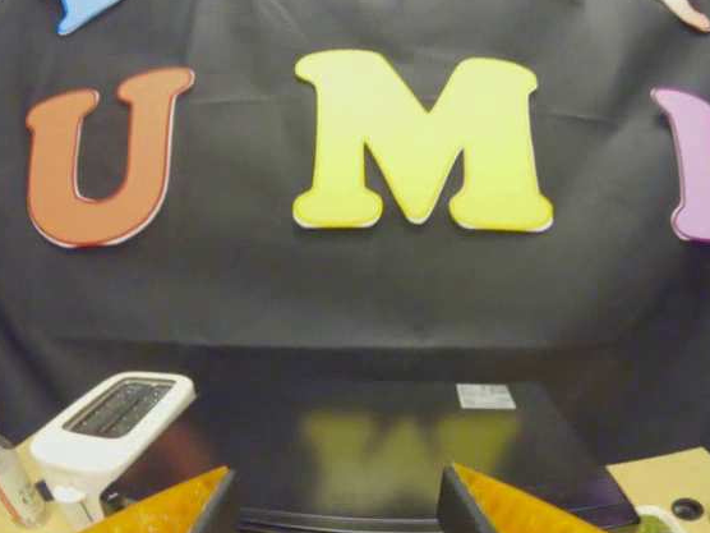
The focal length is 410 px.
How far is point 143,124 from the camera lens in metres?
0.533

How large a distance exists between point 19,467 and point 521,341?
2.230ft

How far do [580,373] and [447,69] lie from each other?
1.812 feet

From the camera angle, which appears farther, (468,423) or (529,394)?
(529,394)

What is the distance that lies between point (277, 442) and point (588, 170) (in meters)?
0.572

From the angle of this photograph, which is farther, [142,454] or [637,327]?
[637,327]

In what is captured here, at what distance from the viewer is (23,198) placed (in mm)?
528

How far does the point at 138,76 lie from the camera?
52.7 cm

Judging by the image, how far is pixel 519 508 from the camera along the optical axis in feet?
0.322

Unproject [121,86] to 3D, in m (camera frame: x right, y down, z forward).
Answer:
(-0.369, -0.353, 0.527)

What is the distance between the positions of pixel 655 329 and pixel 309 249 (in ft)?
1.832

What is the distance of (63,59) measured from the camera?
0.515 meters

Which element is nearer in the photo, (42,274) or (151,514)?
(151,514)

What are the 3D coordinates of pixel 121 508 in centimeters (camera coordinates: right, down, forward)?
(-14.4, 16.4, 17.8)

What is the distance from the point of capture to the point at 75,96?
522mm

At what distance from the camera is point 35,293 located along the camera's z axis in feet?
1.749

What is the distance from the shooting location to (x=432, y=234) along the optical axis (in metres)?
0.540
